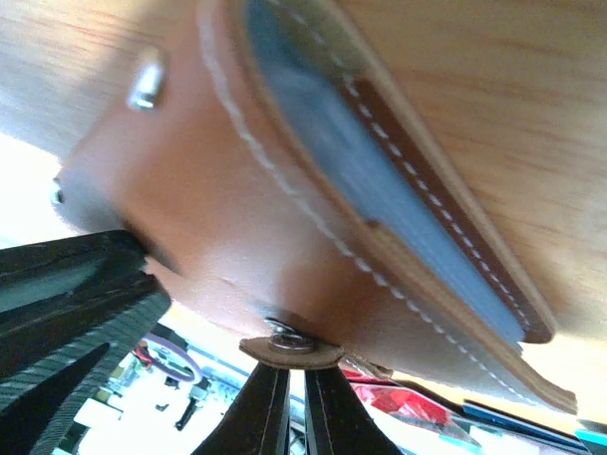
[request] Say which is nearer to the lens: the spot at (x=555, y=209) or the spot at (x=547, y=322).
[reply] The spot at (x=555, y=209).
[request] How do the spot at (x=17, y=418) and the spot at (x=490, y=283) compare, which is closer to the camera?
[reply] The spot at (x=490, y=283).
[request] is the spot at (x=33, y=57) further away than 20 cm from cam
(yes/no)
[reply] No.
[request] Give me the direct distance from the spot at (x=555, y=209) to the spot at (x=547, y=322).
[reply] 3.0 cm.
[request] In this picture, how far from the camera is the spot at (x=107, y=77)?
[reply] 6.2 cm.
[request] How far does the camera sit from the spot at (x=19, y=24)?
[reply] 6.0 cm.
